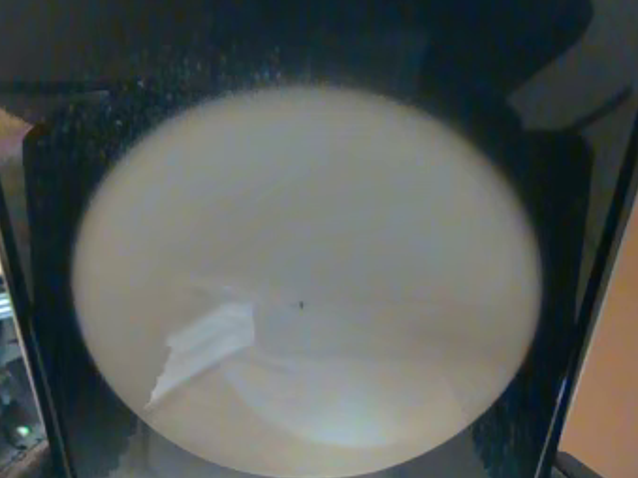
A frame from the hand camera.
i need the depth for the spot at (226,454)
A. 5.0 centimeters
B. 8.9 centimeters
B. 8.9 centimeters
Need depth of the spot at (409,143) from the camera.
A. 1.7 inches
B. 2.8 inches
B. 2.8 inches
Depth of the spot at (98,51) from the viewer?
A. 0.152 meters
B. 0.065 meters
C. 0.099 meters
B. 0.065 meters
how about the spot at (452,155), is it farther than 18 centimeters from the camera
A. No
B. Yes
A. No
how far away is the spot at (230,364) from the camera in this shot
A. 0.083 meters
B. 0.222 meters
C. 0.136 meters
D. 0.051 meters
A. 0.083 meters
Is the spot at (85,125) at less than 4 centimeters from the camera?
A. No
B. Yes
A. No
